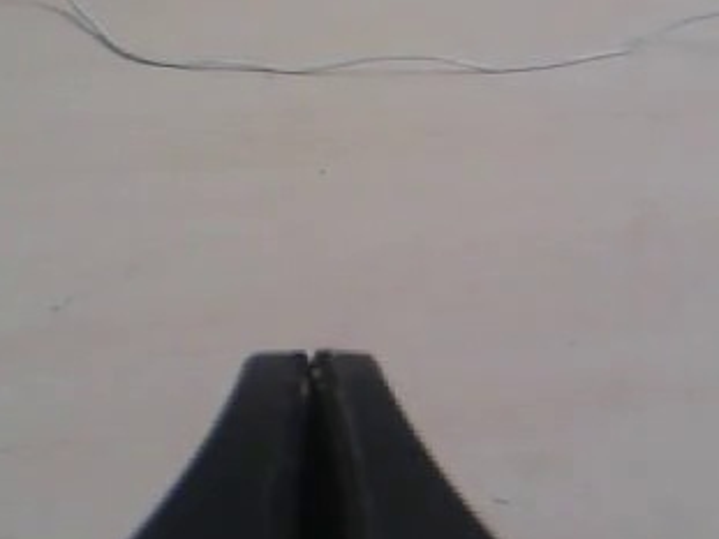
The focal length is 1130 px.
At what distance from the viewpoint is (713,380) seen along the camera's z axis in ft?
1.18

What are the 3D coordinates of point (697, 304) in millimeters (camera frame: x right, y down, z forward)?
(110, 11, 382)

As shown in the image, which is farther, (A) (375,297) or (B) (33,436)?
(A) (375,297)

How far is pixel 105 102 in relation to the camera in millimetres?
448

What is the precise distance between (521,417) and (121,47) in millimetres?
245

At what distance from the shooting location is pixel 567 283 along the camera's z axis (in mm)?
386

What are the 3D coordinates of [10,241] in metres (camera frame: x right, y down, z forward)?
(-0.119, -0.009, 0.385)

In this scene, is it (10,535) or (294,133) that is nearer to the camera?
(10,535)

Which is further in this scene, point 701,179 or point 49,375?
point 701,179

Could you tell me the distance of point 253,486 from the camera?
90 mm

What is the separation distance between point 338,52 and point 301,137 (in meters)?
0.07

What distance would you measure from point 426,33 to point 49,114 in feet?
0.56

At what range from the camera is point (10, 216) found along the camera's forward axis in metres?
0.40

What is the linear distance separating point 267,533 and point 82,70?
41.0 centimetres

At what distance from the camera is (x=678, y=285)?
0.39 metres

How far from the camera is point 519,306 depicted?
1.235 feet

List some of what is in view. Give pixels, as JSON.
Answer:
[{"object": "cable", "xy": [384, 63]}]

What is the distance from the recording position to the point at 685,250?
0.40m
